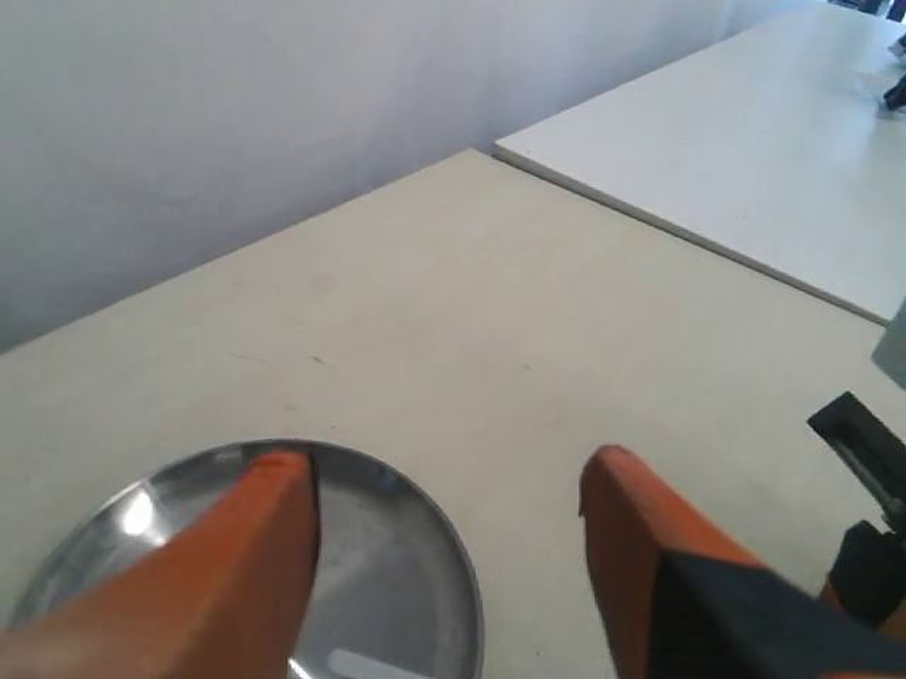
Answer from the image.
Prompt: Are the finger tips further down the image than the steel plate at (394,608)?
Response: No.

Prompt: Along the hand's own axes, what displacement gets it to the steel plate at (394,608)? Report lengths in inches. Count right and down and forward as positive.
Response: -1.4, 9.6, 8.9

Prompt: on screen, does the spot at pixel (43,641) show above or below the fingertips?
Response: Below.

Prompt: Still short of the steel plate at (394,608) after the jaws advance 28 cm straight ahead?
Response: No.

